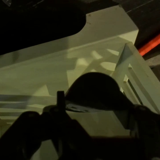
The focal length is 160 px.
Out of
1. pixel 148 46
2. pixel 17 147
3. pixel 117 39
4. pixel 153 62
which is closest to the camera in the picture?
pixel 17 147

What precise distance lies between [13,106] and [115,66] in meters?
0.283

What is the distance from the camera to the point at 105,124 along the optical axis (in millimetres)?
496

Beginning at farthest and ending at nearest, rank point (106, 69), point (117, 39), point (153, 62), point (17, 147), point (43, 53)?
point (153, 62)
point (106, 69)
point (117, 39)
point (43, 53)
point (17, 147)

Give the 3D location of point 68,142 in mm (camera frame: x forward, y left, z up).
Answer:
(87, 6, -33)

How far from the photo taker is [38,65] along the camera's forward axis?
1.043ft

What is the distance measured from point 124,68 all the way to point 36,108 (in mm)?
268

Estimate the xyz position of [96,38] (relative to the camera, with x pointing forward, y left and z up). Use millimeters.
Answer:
(323, -32, 81)

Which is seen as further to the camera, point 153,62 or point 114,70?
point 153,62

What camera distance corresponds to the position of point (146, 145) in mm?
82

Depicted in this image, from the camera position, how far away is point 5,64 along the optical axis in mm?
297

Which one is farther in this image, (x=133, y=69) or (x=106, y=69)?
(x=106, y=69)

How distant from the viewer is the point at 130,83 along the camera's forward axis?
0.399 metres

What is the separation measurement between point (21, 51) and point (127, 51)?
217 mm

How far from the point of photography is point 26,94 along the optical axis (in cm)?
39.1

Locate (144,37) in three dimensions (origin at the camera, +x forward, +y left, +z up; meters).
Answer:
(0.488, -0.181, 0.120)

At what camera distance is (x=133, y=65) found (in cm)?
34.5

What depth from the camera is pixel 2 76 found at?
311mm

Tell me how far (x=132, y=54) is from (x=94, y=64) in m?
0.083

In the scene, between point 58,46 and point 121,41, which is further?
point 121,41

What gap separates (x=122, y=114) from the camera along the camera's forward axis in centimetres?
14.9

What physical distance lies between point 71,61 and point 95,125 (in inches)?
9.53

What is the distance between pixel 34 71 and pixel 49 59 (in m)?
0.043
